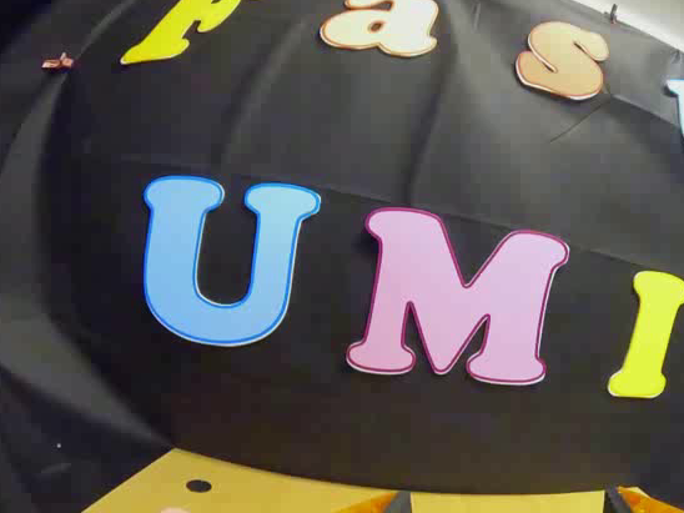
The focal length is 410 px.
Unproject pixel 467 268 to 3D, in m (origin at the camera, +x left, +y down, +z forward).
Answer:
(-0.226, 0.025, 0.698)

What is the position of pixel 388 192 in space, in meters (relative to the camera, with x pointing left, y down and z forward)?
(-0.081, -0.133, 0.734)

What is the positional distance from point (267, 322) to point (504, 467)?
1.876 ft

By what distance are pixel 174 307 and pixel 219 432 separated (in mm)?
303

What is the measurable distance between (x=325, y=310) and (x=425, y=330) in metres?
0.188

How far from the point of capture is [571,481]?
0.627m

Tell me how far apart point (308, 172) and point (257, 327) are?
1.085 feet

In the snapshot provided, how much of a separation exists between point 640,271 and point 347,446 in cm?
73.8

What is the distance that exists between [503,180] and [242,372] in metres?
0.657

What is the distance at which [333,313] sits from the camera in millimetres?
728

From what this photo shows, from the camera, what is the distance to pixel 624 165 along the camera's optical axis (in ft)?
2.269

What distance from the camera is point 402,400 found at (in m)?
0.700

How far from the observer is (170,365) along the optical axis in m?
0.779

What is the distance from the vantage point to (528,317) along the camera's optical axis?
0.664m

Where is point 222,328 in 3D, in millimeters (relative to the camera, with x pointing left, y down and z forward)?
(234, 140, 730)

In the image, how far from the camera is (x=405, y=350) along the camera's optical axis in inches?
27.39

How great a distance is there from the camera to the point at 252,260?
2.442 ft

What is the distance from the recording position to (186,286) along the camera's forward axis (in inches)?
29.45
